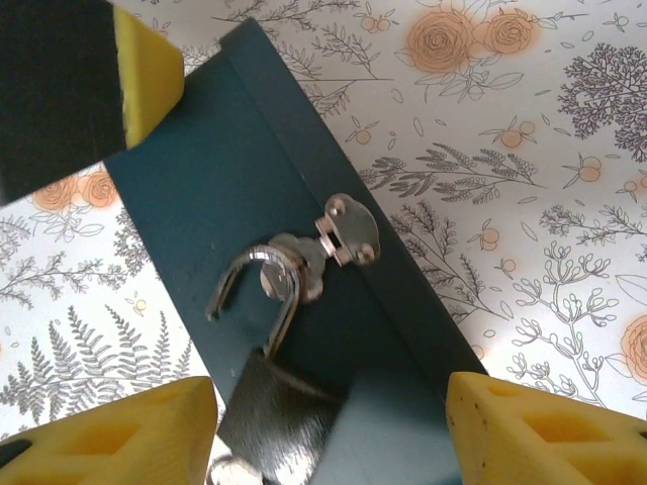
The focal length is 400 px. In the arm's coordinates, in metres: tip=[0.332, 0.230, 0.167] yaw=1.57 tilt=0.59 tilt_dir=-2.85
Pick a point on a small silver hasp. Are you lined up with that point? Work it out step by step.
Small silver hasp: at (348, 230)
Spot straight below the gripper: (346, 371)
Gap right in the picture ≈ 0.003 m
Gap up in the picture ≈ 0.041 m
Picture right, in the arm's axes = (cos(yaw), sin(yaw)) = (cos(1.57), sin(1.57)) = (0.001, 1.000)
Picture up, in the arm's axes = (-sin(yaw), cos(yaw)) = (-1.000, 0.001)
Move = gap right × picture right + gap up × picture up = 0.003 × (0.001, 1.000) + 0.041 × (-1.000, 0.001) = (-0.041, 0.003) m
Target = tip + move = (0.332, 0.230) + (-0.041, 0.003) = (0.291, 0.233) m
Distance to move = √((-0.041)² + 0.003²) = 0.041 m
Lined up (within 0.02 m)? 0.041 ≥ 0.02, so no
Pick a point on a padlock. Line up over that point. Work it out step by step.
Padlock: at (277, 409)
Spot straight below the gripper: (346, 371)
Gap right in the picture ≈ -0.020 m
Gap up in the picture ≈ -0.010 m
Picture right, in the arm's axes = (cos(yaw), sin(yaw)) = (cos(1.57), sin(1.57)) = (0.001, 1.000)
Picture up, in the arm's axes = (-sin(yaw), cos(yaw)) = (-1.000, 0.001)
Move = gap right × picture right + gap up × picture up = -0.020 × (0.001, 1.000) + (-0.010) × (-1.000, 0.001) = (0.010, -0.020) m
Target = tip + move = (0.332, 0.230) + (0.010, -0.020) = (0.342, 0.210) m
Distance to move = √(0.010² + (-0.020)²) = 0.022 m
Lined up already (within 0.02 m)? 0.022 ≥ 0.02, so no
